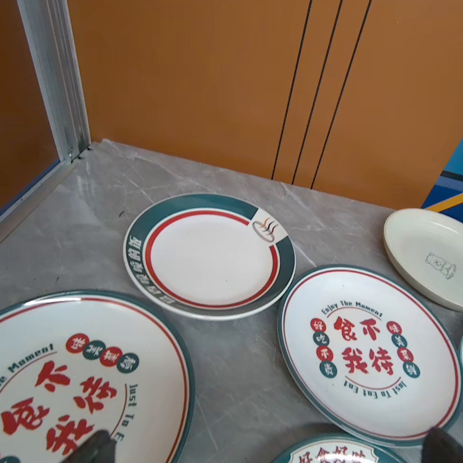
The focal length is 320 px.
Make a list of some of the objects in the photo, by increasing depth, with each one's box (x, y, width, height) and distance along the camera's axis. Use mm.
1. watermelon print oval plate: [278, 265, 183, 181], 344 mm
2. watermelon print oval plate: [122, 193, 174, 128], 392 mm

